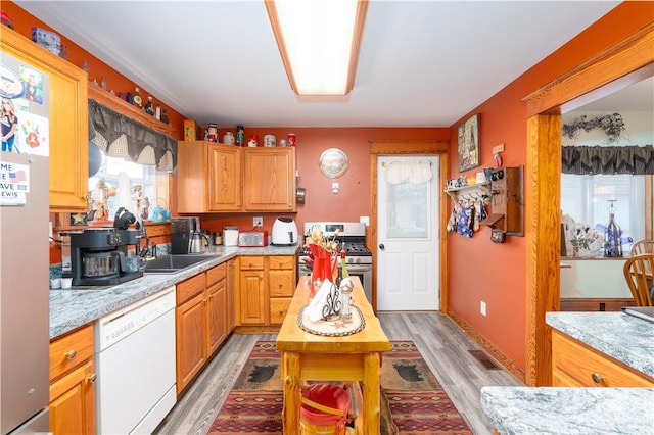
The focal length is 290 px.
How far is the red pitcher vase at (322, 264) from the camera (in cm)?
180.1
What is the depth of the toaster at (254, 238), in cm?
349.2
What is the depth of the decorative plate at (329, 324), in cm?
137.0
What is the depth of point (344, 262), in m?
1.721
